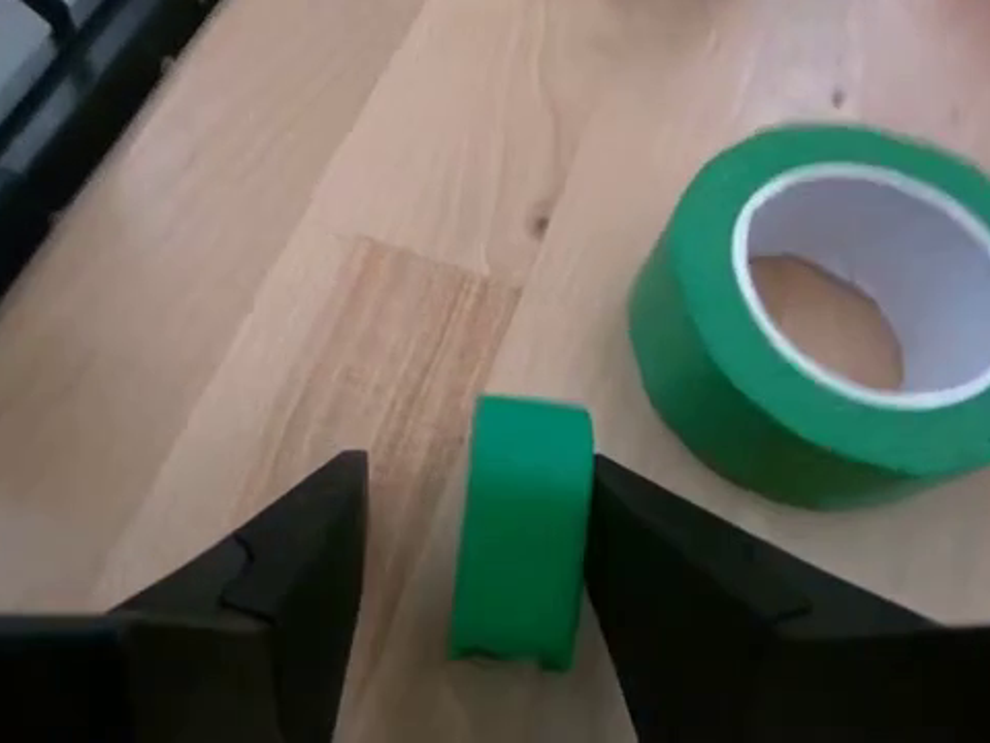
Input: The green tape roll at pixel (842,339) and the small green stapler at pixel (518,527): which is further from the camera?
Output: the green tape roll
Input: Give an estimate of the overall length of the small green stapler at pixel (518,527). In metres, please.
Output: 0.037 m
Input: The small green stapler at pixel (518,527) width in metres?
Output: 0.017 m
